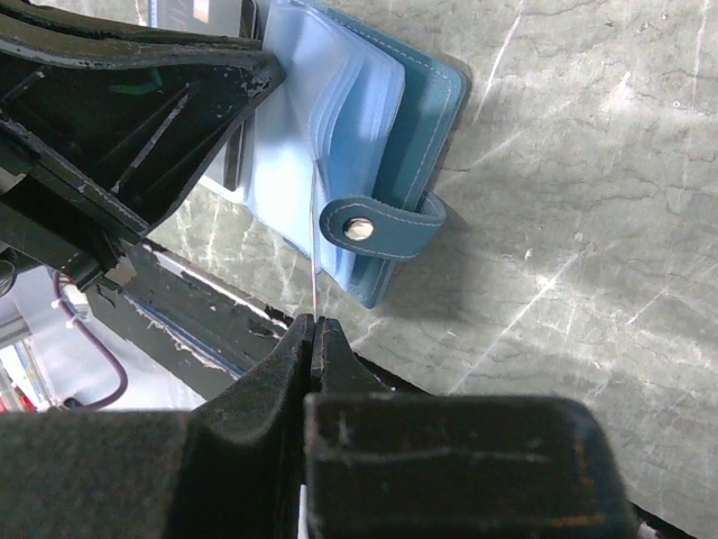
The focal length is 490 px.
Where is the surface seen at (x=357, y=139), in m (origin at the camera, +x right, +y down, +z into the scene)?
(-0.001, -0.043, 0.160)

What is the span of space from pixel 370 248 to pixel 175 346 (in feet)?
0.84

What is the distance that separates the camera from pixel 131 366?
18.20 inches

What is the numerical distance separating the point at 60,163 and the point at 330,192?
86 mm

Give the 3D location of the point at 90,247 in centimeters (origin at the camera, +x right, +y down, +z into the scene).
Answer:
(-8.8, -0.7, 15.5)

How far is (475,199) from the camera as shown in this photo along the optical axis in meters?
0.16

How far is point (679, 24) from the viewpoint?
0.11m

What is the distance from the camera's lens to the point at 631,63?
0.12 metres

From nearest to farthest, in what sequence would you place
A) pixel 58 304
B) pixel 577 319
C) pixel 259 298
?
pixel 577 319, pixel 259 298, pixel 58 304

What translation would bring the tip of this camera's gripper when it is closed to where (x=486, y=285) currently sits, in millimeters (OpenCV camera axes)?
(57, -12, 26)

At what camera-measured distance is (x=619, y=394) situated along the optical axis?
16.0 cm

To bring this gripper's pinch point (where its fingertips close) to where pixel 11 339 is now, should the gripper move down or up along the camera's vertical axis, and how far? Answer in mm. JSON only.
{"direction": "down", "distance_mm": 91}

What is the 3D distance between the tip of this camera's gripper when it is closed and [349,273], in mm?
49

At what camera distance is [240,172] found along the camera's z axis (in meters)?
0.23

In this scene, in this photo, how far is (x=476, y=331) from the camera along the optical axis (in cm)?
18.7

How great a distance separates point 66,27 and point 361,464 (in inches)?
6.50

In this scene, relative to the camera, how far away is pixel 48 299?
0.58m

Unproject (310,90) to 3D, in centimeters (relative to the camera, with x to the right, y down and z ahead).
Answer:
(-1.8, -6.4, 17.3)

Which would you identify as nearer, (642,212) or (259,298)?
(642,212)

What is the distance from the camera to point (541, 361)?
173mm

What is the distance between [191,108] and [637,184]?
0.14 meters

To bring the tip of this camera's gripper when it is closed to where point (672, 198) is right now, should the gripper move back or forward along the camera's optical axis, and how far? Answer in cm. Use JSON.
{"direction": "back", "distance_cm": 2.1}

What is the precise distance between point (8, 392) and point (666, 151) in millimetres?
1436

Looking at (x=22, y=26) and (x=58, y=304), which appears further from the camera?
(x=58, y=304)

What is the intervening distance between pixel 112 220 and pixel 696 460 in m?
0.20

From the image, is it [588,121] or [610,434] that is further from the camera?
[610,434]

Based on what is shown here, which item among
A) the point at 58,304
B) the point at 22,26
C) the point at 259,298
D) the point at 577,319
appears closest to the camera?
the point at 22,26
